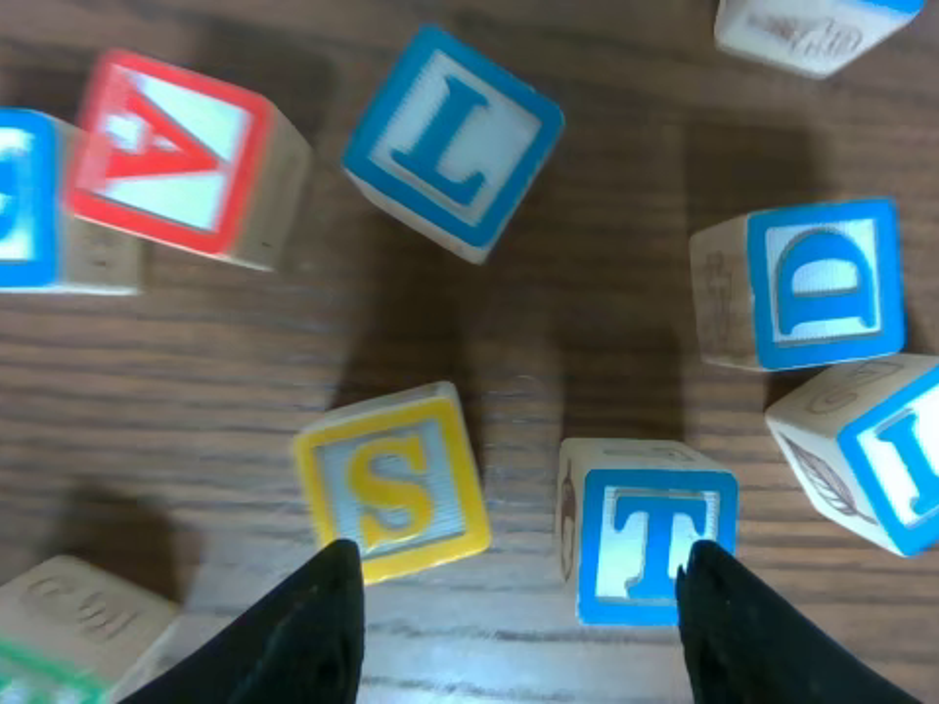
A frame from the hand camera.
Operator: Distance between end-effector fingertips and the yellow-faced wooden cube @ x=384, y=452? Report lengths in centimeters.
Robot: 3.4 cm.
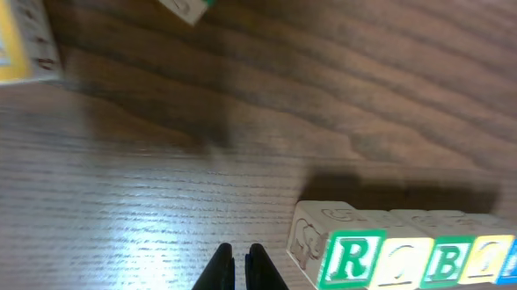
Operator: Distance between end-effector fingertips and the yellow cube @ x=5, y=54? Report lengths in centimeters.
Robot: 8.6 cm.
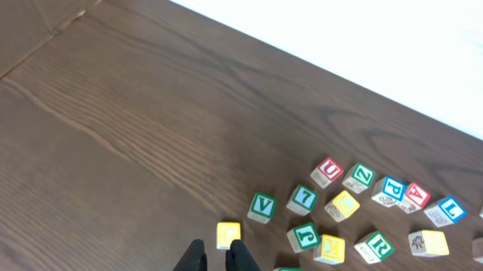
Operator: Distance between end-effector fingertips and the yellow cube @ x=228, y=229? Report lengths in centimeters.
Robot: 28.4 cm.
